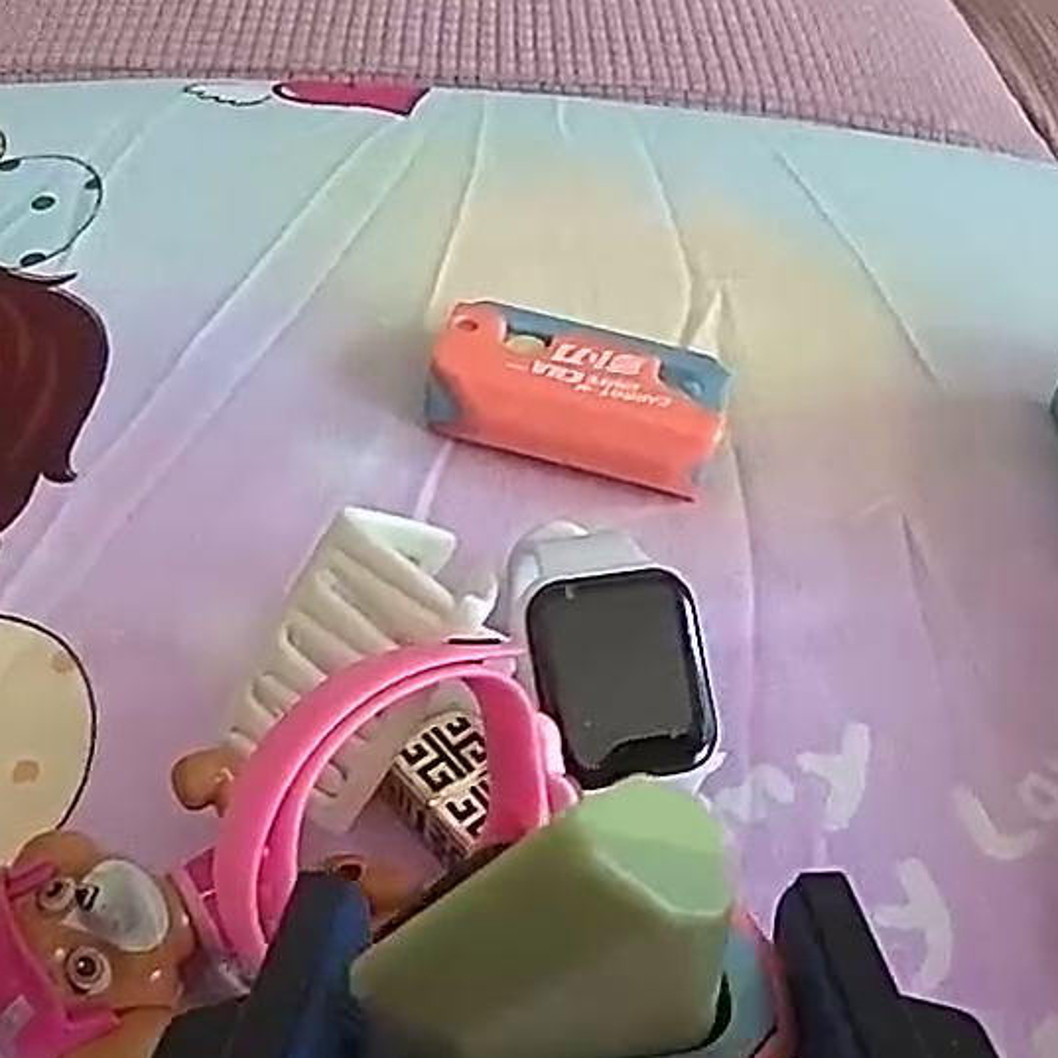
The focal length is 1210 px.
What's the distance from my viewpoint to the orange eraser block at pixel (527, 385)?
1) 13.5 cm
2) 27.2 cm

2

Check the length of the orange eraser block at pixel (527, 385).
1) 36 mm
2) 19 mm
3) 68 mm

3

